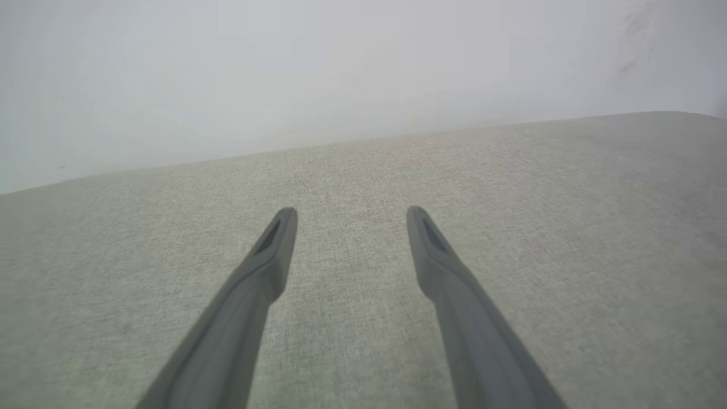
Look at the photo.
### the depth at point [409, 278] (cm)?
~15.5 centimeters

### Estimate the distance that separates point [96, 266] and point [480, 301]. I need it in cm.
~22.6 centimeters

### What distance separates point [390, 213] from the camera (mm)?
~203 millimeters

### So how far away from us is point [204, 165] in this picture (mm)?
~298 millimeters

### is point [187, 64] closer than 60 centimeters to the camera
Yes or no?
yes

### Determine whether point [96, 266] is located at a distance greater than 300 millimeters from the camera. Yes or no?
no

